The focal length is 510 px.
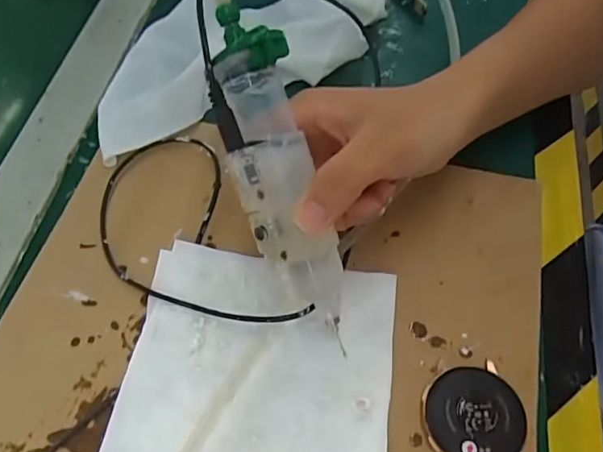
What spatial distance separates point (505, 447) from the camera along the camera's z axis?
214 millimetres

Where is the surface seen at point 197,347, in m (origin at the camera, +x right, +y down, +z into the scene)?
(-0.050, 0.059, 0.242)

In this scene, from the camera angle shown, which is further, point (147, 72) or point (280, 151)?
point (147, 72)

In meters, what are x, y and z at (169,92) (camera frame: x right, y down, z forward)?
(-0.082, -0.083, 0.316)

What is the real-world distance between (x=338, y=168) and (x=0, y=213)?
205mm

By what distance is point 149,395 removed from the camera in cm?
23.1

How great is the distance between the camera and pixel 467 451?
213 millimetres

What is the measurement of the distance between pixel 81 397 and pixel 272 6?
0.992 ft

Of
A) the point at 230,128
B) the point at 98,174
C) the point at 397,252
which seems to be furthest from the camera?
the point at 98,174

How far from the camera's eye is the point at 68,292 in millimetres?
264

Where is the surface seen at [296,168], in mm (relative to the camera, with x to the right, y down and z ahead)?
(-2, -25, 223)

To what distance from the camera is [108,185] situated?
294 mm

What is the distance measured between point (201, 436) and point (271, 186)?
0.379 feet

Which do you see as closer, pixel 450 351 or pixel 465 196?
pixel 450 351

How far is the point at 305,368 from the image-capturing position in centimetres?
24.0

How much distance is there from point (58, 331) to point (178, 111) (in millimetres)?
145

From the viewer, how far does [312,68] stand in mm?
340

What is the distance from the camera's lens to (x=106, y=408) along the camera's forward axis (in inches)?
9.10

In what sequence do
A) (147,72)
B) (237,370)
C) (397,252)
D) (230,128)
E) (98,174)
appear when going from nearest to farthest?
(230,128) → (237,370) → (397,252) → (98,174) → (147,72)

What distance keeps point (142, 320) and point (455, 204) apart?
18.1 centimetres

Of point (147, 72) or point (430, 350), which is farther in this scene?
point (147, 72)

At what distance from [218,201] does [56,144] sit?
0.12m

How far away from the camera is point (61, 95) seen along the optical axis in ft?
1.11
